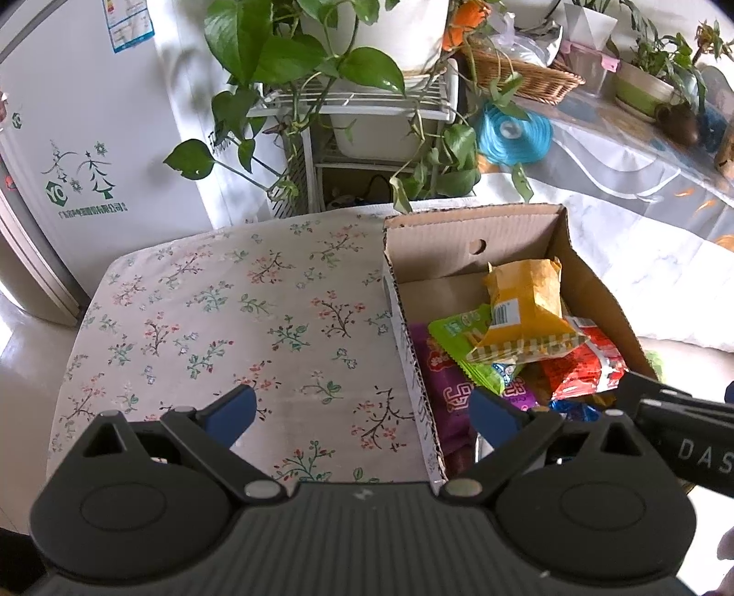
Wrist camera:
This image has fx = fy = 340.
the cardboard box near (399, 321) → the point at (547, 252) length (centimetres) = 20.3
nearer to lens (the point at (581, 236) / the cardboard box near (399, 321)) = cardboard box near (399, 321)
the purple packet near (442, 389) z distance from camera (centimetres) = 23.4
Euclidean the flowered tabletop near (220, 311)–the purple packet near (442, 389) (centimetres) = 24.0
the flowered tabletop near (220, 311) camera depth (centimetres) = 34.1
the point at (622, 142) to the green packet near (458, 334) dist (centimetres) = 39.9
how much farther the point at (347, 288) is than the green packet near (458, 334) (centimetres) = 12.1
